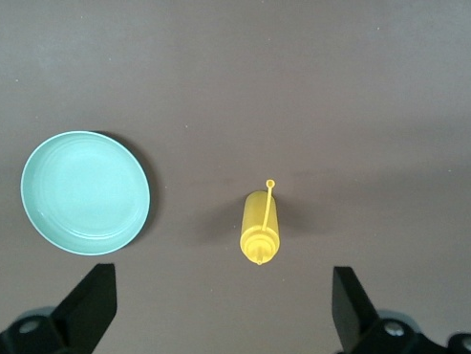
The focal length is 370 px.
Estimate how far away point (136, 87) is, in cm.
55.4
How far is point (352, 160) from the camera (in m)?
0.566
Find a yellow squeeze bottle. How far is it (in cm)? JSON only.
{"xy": [261, 228], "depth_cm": 42.9}
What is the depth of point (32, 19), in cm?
53.9
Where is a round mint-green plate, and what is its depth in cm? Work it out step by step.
Location: (84, 189)
Edges: (38, 146), (132, 239)
Size in pixels = √((132 − 38)² + (239 − 146)²) = 132 px
True size ≈ 19.8 cm
Depth = focal length × true size / size in pixels = 370 × 19.8 / 132 = 55.5 cm
